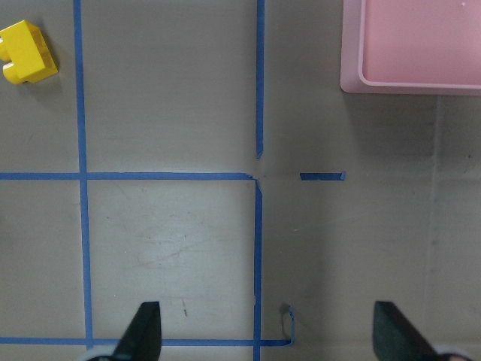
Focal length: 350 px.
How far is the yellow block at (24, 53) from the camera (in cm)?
45.9
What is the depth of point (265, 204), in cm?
48.0
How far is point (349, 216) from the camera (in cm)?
48.0
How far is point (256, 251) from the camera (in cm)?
48.6
